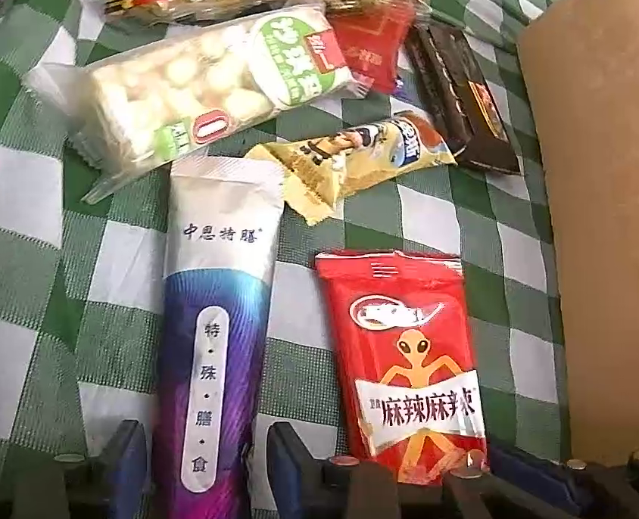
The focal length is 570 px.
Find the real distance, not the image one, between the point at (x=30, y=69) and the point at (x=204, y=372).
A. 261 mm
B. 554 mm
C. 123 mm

C

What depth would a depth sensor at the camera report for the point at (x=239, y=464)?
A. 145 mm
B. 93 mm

A

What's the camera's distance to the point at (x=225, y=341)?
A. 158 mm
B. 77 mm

A

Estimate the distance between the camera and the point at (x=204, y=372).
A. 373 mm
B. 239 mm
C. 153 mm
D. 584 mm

C

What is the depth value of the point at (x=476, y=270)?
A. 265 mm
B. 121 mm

A

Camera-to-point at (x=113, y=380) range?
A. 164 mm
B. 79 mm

A

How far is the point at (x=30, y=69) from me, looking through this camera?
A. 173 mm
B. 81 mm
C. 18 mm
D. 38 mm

A

